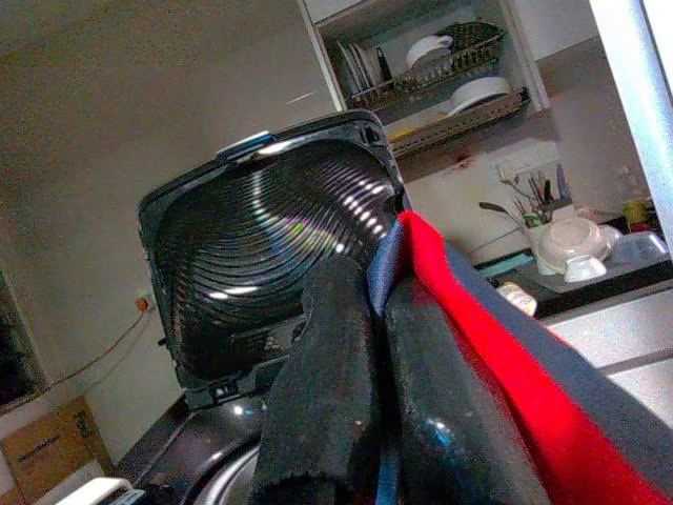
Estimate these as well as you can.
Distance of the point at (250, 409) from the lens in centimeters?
72.4 centimeters
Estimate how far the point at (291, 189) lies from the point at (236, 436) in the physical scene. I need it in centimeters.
42.2 centimeters
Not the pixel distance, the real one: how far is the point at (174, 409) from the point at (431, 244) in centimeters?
71.3 centimeters
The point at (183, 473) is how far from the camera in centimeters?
64.4 centimeters
